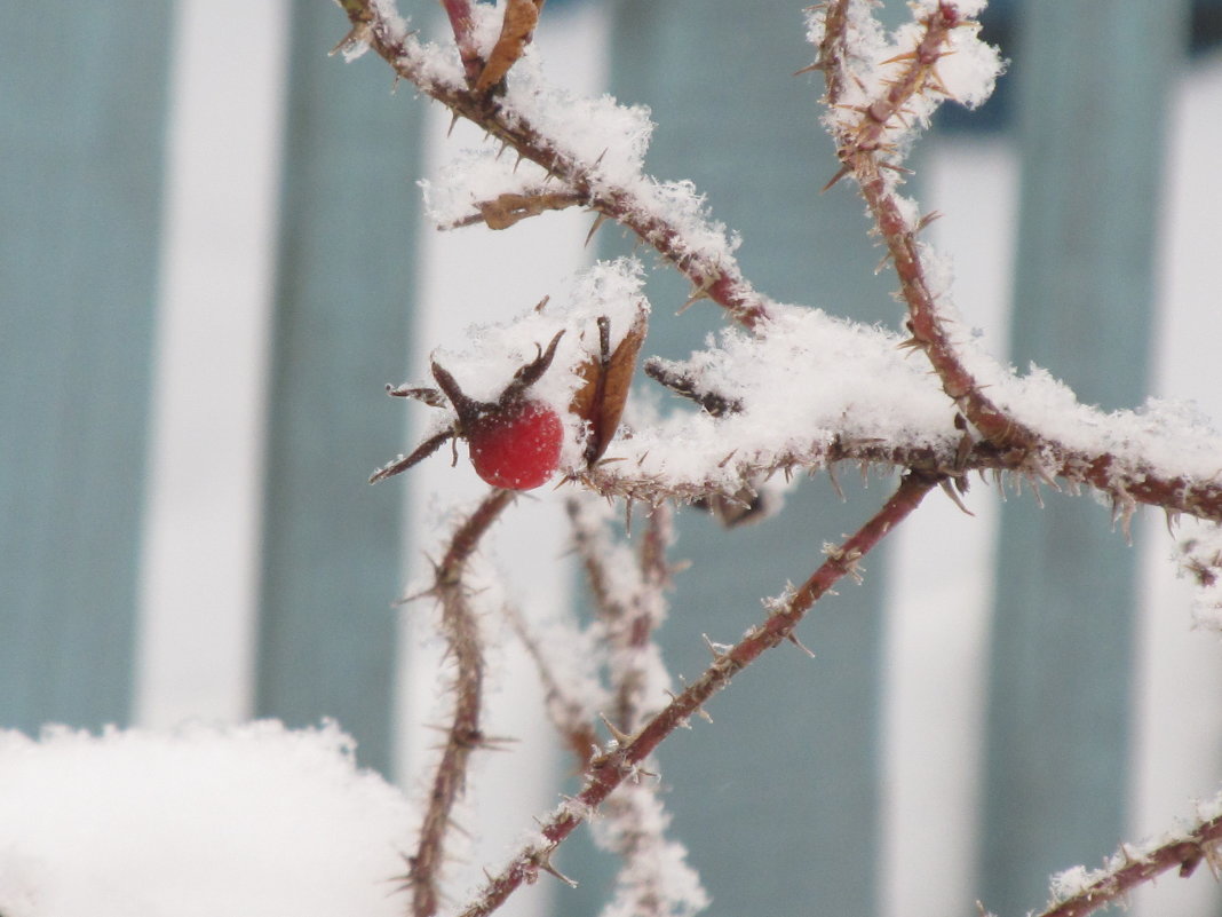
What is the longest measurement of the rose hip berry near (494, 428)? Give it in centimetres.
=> 2.4 centimeters.
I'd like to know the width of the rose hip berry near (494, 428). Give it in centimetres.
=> 1.4 centimeters.
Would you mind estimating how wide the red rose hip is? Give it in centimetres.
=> 1.2 centimeters.
